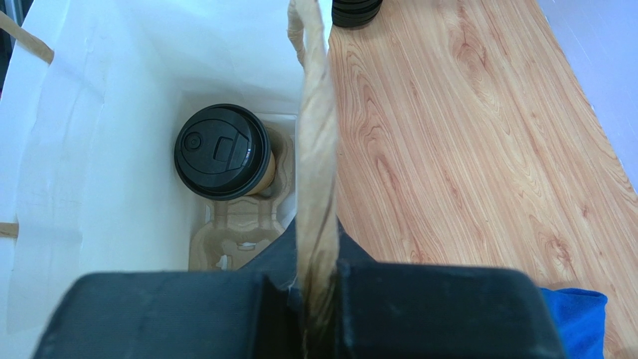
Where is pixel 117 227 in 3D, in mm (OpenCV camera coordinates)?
(-144, 36, 233)

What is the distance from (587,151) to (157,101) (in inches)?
22.11

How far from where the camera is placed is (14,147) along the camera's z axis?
161 millimetres

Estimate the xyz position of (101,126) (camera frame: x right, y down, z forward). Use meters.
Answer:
(-0.144, -0.035, 0.214)

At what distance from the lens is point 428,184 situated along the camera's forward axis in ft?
1.386

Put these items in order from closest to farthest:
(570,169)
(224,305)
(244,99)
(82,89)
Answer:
1. (224,305)
2. (82,89)
3. (244,99)
4. (570,169)

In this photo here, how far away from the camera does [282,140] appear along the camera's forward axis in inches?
14.05

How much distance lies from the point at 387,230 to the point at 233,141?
225 millimetres

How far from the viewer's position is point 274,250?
0.095 metres

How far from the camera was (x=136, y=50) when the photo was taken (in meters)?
0.240

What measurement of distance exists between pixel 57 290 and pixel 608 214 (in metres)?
0.612

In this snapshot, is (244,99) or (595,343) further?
(595,343)

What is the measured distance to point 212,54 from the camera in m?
0.263

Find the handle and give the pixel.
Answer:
(314, 149)

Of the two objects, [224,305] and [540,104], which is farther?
[540,104]

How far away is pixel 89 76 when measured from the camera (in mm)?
203

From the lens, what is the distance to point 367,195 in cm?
41.0

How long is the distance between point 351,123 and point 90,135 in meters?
0.300

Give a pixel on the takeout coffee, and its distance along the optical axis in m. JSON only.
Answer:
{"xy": [222, 152], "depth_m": 0.283}
